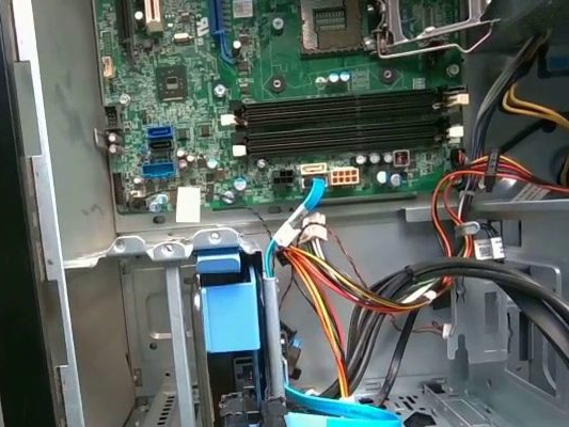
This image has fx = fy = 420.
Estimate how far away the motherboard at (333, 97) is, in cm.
27.9
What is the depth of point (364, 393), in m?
0.32
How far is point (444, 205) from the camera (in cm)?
28.2
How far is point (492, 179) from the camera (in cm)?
25.5
